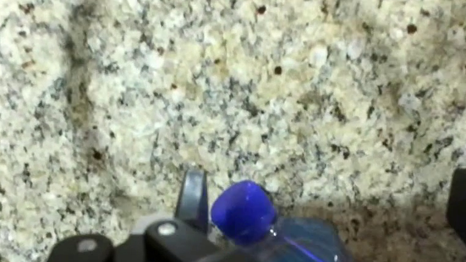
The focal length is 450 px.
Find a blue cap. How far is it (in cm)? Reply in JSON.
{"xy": [244, 212], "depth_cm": 22.9}
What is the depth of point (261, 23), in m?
0.239
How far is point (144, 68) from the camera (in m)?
0.246
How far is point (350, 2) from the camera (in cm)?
23.7
